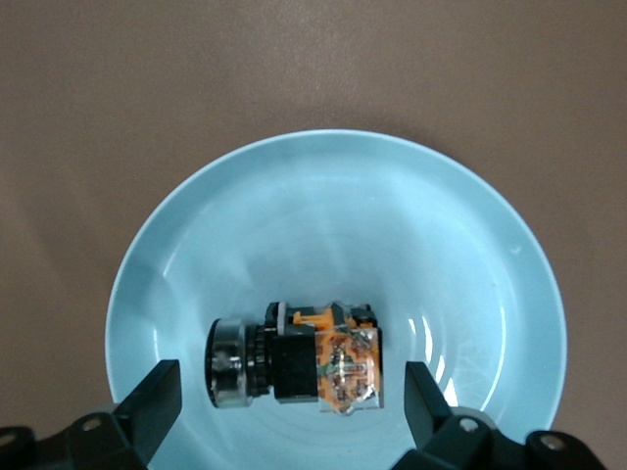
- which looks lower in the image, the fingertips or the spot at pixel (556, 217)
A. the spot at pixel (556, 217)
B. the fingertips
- B
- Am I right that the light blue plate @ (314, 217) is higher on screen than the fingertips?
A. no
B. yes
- B
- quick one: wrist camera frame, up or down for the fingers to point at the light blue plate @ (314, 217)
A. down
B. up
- B
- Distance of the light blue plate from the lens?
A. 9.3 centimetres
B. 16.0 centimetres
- B
